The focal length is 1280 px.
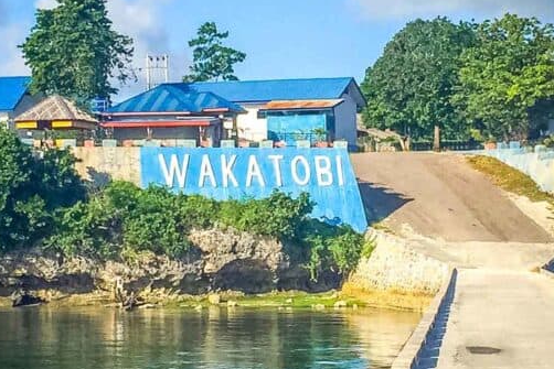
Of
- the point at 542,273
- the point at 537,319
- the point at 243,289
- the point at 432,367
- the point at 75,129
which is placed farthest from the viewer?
the point at 75,129

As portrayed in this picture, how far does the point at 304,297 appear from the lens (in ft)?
198

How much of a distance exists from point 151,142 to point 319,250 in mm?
12671

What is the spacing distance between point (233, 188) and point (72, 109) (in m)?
14.4

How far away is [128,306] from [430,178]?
21917mm

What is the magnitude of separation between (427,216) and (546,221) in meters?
6.33

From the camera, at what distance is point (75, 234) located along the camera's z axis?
59746mm

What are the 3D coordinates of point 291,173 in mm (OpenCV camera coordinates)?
(749, -556, 64562)

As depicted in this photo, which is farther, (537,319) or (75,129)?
(75,129)

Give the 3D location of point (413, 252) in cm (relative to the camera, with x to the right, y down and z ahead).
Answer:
(598, 300, 5636)

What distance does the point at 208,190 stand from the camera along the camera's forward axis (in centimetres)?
6417

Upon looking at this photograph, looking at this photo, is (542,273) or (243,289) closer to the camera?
(542,273)

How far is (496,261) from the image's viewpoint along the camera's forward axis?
184 feet

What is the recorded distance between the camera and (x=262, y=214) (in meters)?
60.9

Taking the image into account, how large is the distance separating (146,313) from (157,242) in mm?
4700

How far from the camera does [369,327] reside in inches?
1937

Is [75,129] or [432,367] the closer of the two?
[432,367]

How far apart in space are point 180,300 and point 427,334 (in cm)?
3097

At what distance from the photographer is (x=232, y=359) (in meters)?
40.5

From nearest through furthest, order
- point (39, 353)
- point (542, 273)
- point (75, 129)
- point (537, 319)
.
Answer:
point (537, 319), point (39, 353), point (542, 273), point (75, 129)

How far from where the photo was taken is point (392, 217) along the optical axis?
2567 inches

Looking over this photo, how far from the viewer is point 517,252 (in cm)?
5707

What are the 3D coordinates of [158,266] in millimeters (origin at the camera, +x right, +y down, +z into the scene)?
(-5645, 3887, 60732)
